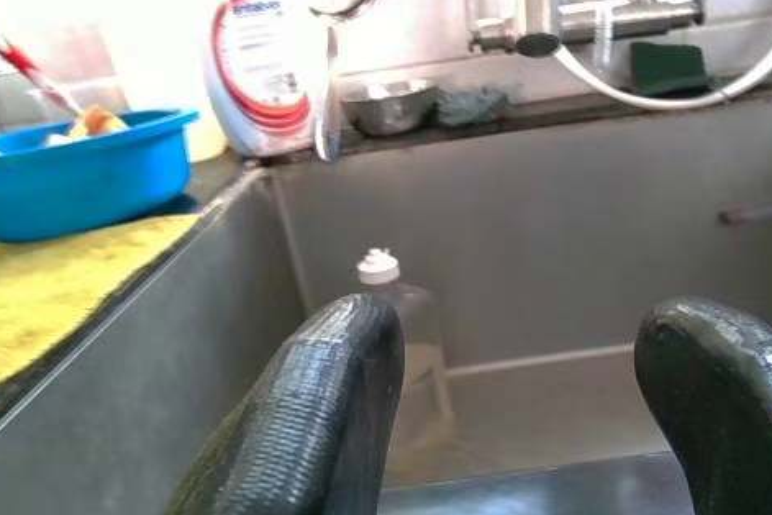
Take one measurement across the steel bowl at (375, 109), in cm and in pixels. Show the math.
Physical span: about 7.3 cm
Opposite edges: (344, 113), (435, 104)
Span in pixels = sqrt((435 - 344)^2 + (113 - 104)^2) = 91 px
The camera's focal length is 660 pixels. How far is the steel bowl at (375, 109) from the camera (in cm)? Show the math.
Depth = focal length * physical span / span in pixels = 660 * 7.3 / 91 = 52.9 cm
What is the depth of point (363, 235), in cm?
55.4
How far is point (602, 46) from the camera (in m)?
0.484
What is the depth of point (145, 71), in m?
0.511
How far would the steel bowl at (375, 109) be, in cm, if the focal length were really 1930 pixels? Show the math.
Depth = focal length * physical span / span in pixels = 1930 * 7.3 / 91 = 154.8 cm
